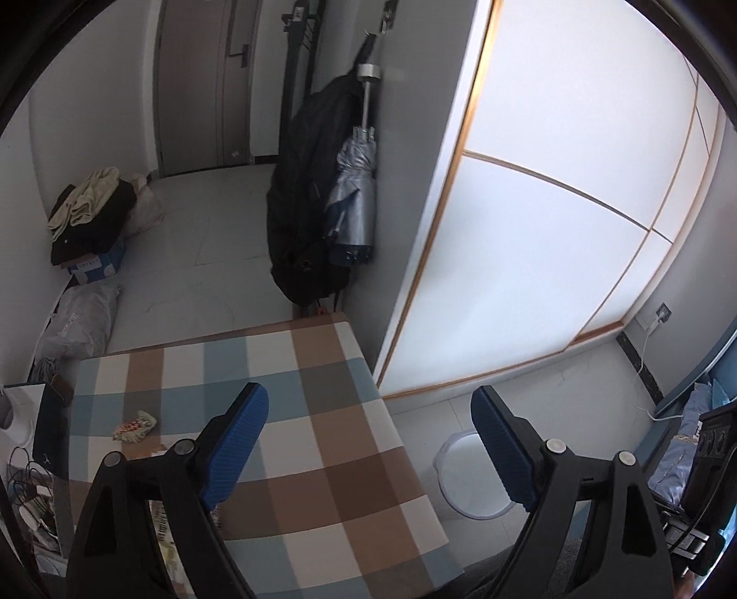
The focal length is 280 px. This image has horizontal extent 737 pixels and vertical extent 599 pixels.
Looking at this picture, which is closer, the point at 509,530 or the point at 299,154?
the point at 299,154

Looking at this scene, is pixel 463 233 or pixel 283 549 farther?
pixel 463 233

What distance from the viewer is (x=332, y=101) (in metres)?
0.352

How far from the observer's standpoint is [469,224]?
13.37 inches

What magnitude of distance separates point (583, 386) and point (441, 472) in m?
0.912

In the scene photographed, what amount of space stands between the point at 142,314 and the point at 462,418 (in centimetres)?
120.3

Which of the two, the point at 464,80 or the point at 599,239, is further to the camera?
the point at 599,239

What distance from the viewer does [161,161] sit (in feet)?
5.569

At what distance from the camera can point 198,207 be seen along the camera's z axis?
56.89 inches

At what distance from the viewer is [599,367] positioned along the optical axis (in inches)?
40.23

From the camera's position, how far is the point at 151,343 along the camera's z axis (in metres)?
0.778

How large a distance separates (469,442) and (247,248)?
118.2cm

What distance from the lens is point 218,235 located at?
1260 mm

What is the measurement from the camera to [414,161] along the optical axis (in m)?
0.304

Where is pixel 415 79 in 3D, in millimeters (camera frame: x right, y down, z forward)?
(59, -287, 256)

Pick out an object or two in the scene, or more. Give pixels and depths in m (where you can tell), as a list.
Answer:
- checked table (323, 415): 0.309 m
- desk (323, 438): 0.291 m
- grey door (205, 83)
- white gold-trimmed wardrobe (553, 231): 0.390 m

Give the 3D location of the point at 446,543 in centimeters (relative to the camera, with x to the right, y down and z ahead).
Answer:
(8.3, 24.0, 21.7)

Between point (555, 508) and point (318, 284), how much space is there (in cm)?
53.1
